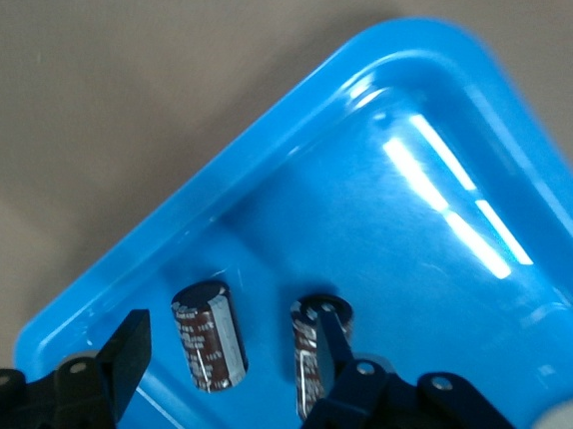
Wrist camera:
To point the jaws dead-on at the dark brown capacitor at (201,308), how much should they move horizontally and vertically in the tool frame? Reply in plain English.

The end effector points straight at the dark brown capacitor at (201,308) after shifting 16 mm to the left and 5 mm up.

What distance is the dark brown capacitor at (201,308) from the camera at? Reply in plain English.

The estimated depth of the dark brown capacitor at (201,308) from the camera is 185 mm.

